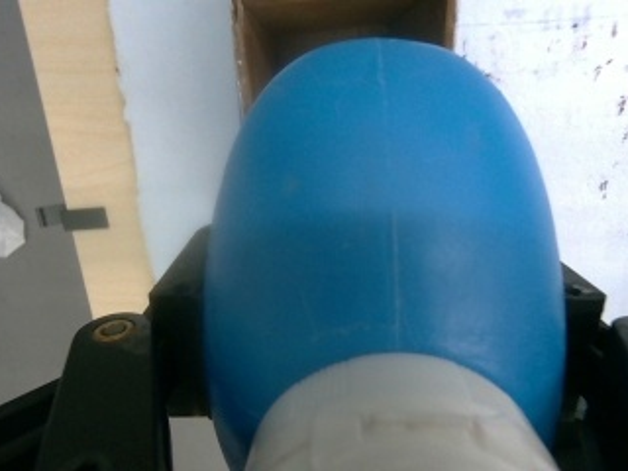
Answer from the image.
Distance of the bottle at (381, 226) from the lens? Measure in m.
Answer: Estimated at 0.065 m.
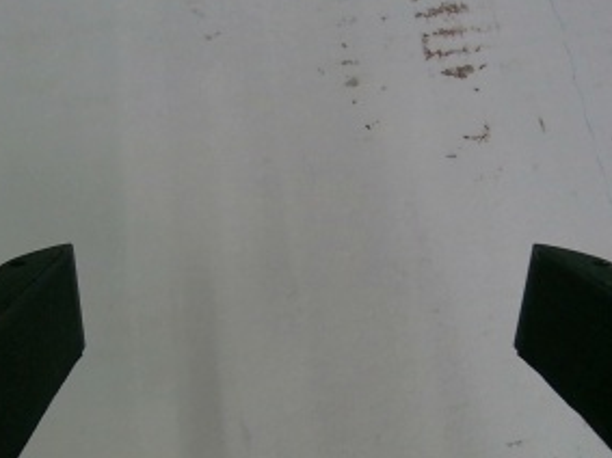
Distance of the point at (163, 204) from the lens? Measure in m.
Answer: Estimated at 0.190 m.
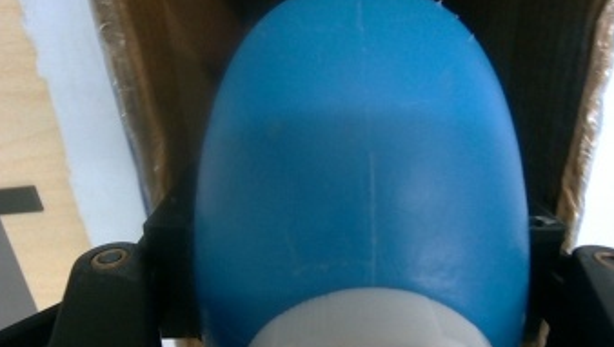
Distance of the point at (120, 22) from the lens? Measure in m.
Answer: Estimated at 0.075 m.
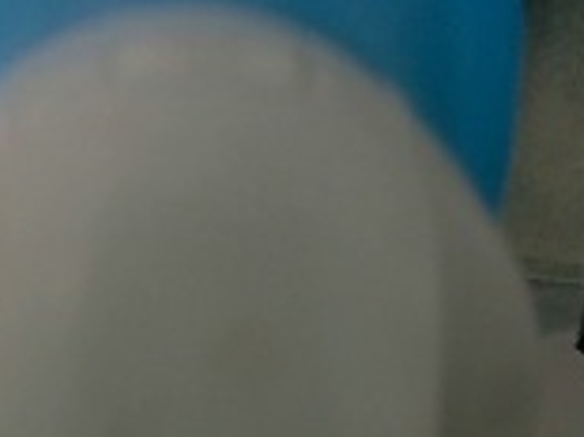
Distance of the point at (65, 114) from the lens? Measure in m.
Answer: Estimated at 0.078 m.
